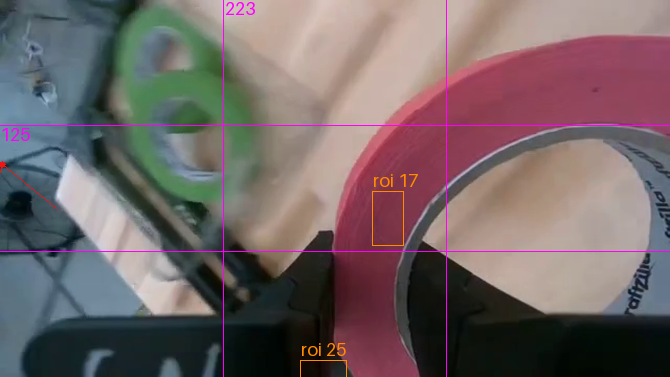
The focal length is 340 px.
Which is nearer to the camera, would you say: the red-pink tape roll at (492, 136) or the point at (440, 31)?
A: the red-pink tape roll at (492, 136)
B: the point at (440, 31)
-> A
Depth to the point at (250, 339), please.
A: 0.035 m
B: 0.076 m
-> A
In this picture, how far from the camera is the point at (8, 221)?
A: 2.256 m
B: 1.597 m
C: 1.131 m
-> B
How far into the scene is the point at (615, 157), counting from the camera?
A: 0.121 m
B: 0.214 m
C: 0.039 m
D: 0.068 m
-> B
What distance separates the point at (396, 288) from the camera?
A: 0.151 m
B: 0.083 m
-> B
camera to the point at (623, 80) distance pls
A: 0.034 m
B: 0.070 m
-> B
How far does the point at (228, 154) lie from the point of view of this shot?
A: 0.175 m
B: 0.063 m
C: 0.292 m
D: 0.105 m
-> C
